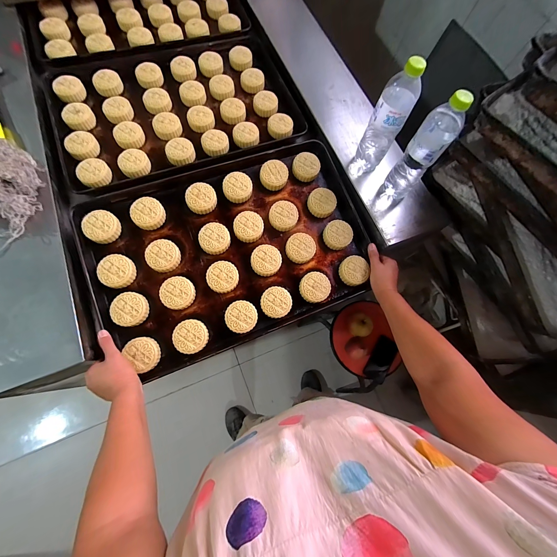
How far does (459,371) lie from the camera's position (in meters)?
0.34

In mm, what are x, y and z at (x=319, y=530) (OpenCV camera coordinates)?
(33, 204, 207)

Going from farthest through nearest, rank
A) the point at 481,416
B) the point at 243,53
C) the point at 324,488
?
the point at 243,53 > the point at 481,416 > the point at 324,488

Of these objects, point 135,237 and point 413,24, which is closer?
point 135,237

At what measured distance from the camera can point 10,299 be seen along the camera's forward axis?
0.49 m

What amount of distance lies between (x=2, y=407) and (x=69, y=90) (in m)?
1.36

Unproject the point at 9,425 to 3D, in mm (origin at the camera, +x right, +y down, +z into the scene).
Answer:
(-1207, 659, 1143)

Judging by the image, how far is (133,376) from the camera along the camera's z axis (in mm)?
450

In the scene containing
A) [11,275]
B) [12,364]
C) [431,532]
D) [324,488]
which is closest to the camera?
[431,532]

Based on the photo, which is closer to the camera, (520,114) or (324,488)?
(324,488)

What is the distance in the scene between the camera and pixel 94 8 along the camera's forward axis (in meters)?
0.76

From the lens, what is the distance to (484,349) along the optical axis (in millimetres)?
682

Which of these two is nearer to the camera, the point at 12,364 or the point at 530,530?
the point at 530,530

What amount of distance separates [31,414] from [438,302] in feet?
6.14

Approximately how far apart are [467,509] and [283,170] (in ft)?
2.00

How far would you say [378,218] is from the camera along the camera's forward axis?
2.016 feet

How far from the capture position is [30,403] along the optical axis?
3.882 feet

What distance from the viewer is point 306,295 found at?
1.837 feet

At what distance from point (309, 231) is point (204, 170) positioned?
0.919ft

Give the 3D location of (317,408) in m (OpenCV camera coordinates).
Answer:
(0.056, 0.184, 0.361)

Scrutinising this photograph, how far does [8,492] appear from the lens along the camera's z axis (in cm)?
110.0

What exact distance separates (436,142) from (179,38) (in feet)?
2.62

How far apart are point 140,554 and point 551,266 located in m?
0.90
